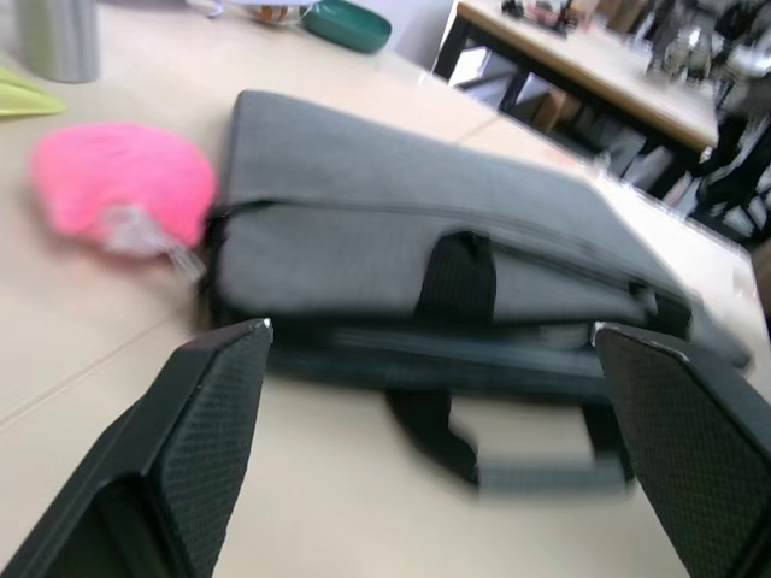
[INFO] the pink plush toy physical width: 0.096 meters
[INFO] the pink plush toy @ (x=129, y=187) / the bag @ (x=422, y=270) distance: 0.160 meters
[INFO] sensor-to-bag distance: 0.245 meters
